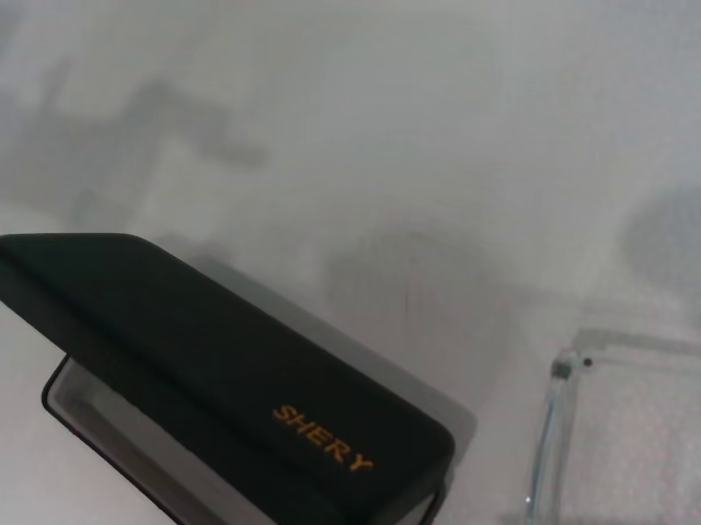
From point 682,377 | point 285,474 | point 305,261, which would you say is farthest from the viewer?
point 305,261

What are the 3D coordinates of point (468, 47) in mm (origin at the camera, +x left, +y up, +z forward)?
(-50, 99, 302)

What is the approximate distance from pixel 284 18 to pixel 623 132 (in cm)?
18.0

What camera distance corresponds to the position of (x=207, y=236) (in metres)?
0.305

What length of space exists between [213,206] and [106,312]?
0.114 metres

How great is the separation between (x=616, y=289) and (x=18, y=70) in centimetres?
34.9

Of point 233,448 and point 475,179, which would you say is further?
point 475,179

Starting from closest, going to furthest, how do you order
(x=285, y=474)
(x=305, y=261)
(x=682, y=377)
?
(x=285, y=474)
(x=682, y=377)
(x=305, y=261)

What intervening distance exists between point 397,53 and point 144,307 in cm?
17.4

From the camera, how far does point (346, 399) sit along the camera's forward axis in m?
0.208

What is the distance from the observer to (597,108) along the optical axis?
0.272m

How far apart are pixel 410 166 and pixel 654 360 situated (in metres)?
0.124

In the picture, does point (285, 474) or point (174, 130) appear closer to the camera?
point (285, 474)

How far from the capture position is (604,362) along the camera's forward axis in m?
0.233

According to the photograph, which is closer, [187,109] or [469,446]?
[469,446]

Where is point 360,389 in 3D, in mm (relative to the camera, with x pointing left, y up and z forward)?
(-1, -41, 218)

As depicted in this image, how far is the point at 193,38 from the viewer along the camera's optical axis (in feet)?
1.170

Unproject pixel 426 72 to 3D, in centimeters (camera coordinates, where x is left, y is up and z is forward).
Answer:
(-3.1, 8.8, 30.5)

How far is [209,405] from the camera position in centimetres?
18.1

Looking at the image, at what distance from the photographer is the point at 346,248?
0.281m

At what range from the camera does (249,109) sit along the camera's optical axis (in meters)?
0.329

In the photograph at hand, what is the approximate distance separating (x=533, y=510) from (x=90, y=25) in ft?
1.122

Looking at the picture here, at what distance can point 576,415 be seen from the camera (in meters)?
0.230
